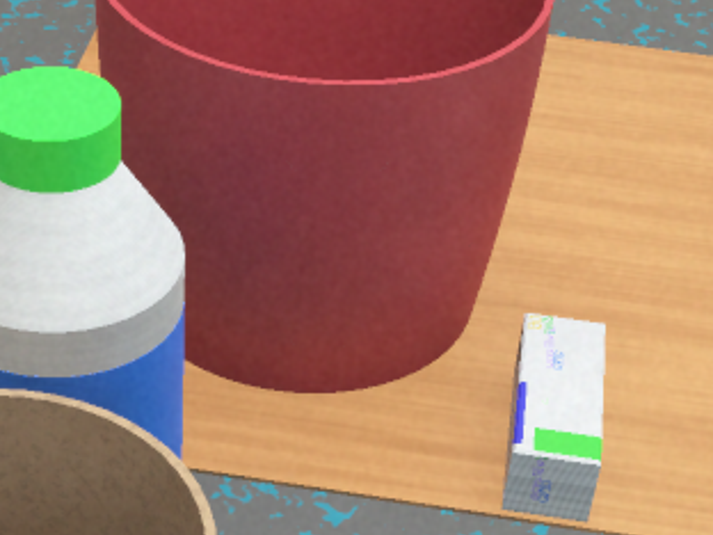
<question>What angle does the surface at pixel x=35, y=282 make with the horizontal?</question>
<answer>58°</answer>
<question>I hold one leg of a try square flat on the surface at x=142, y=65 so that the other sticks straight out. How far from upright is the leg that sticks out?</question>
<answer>89°</answer>
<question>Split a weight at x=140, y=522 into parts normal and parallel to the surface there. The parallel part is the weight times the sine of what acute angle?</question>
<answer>89°</answer>
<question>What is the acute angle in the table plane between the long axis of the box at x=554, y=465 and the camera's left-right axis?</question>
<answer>83°</answer>
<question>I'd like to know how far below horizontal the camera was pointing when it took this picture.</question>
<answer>36°</answer>
